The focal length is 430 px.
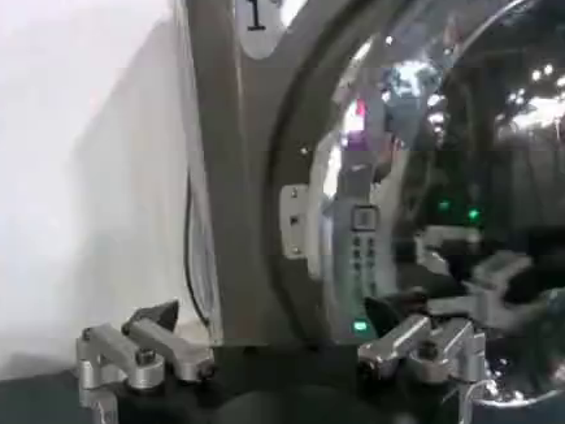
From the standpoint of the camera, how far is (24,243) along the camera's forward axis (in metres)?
1.47

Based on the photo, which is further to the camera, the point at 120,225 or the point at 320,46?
the point at 120,225

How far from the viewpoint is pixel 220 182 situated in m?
0.55

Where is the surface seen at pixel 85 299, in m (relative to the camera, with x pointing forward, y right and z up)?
(1.561, -0.741, -0.329)

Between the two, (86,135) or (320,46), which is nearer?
(320,46)

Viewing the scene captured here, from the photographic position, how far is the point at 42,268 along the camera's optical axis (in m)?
1.50

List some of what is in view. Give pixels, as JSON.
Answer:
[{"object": "door", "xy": [516, 133]}]

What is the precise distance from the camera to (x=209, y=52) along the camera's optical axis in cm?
50.8

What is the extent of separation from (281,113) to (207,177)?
124mm

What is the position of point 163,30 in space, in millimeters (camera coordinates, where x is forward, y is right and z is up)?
(1500, -431, 652)

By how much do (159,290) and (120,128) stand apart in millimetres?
632

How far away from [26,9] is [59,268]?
89.9cm

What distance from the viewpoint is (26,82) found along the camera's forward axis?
1391 millimetres

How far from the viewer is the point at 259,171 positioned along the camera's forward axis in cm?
53.5

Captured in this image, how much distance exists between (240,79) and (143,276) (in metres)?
1.27

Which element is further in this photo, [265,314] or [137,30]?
[137,30]

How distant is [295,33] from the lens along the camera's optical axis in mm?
501

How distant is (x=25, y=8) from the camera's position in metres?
1.36
